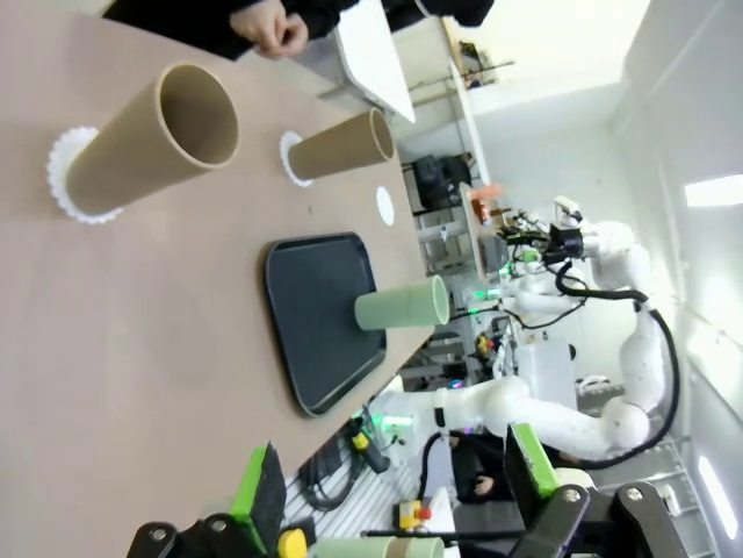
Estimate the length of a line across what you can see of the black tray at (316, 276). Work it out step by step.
Physical size ≈ 26.0 cm
Edge pixels: (308, 238), (345, 393)
Size in the image = √((345 − 308)² + (393 − 238)²) = 159 px
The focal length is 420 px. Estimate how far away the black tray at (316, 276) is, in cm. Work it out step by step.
Distance from the camera = focal length × physical size ÷ size in the image = 420 × 26.0 ÷ 159 = 68.7 cm
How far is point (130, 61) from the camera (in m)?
0.378
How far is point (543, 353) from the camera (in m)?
2.539
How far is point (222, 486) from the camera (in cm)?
41.3
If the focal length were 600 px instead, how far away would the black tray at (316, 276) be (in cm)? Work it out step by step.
Distance from the camera = focal length × physical size ÷ size in the image = 600 × 26.0 ÷ 159 = 98.1 cm
